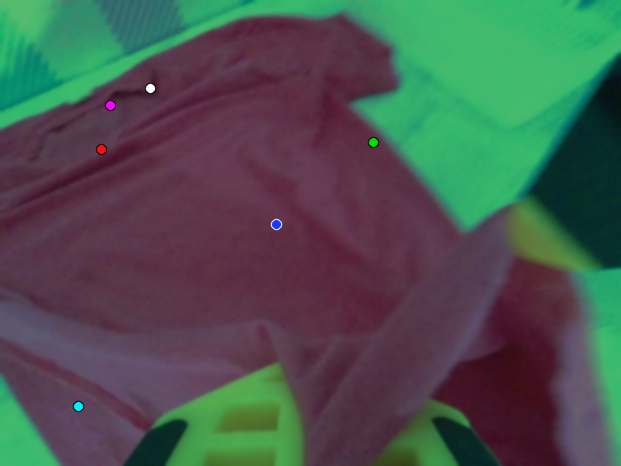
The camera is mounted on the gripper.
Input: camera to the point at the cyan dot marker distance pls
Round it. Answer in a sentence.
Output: The estimated depth of the point at the cyan dot marker from the camera is 28 cm.
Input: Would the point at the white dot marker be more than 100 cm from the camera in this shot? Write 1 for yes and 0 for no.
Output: 0
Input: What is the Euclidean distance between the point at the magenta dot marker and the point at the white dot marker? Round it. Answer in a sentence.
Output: Taking depth into account, the point at the magenta dot marker and the point at the white dot marker are 5 cm apart.
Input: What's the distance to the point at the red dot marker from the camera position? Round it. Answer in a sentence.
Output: The point at the red dot marker lies at roughly 40 cm from the camera.
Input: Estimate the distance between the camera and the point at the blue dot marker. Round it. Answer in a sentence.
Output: The point at the blue dot marker is at a depth of 34 cm.
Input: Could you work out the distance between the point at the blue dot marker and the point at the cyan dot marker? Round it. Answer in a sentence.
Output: The estimated distance from the point at the cyan dot marker to the point at the blue dot marker is 21 cm.
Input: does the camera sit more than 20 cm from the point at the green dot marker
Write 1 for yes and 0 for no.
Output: 1
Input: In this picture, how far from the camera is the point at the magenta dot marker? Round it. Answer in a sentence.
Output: The range from the camera to the point at the magenta dot marker is 45 cm.
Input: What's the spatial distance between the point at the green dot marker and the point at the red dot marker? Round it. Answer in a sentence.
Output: The point at the green dot marker and the point at the red dot marker are 29 cm apart.
